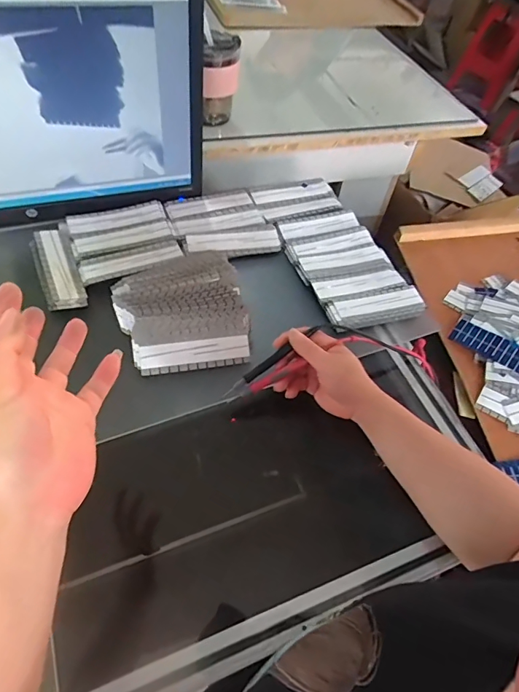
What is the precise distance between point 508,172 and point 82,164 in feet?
6.745

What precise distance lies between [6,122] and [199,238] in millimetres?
258

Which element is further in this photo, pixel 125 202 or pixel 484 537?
pixel 125 202

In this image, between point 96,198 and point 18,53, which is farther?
point 96,198

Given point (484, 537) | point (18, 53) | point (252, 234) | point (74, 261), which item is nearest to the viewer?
point (484, 537)

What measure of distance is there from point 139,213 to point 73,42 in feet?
0.711

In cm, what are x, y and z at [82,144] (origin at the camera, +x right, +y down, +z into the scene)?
(-22.3, -25.4, 55.2)

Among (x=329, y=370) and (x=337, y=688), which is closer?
(x=337, y=688)

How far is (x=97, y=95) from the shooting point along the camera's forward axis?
1.666 feet

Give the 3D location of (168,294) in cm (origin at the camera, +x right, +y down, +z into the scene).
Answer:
(-10.9, -6.1, 52.0)

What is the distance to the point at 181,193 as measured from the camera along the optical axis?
657 millimetres

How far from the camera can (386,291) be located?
0.598m

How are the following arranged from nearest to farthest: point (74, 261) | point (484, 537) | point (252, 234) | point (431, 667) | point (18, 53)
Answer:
point (431, 667)
point (484, 537)
point (18, 53)
point (74, 261)
point (252, 234)

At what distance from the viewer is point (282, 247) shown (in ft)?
2.087

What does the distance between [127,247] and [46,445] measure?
432mm

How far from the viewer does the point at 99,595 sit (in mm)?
740

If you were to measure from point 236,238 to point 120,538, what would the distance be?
1.439ft

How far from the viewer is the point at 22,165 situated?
554 mm

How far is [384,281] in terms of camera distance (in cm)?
60.8

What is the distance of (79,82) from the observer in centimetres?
49.2

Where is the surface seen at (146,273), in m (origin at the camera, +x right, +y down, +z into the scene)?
(-0.142, -0.091, 0.549)

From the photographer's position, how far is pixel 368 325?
0.573 m

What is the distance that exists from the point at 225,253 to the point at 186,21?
0.863 ft
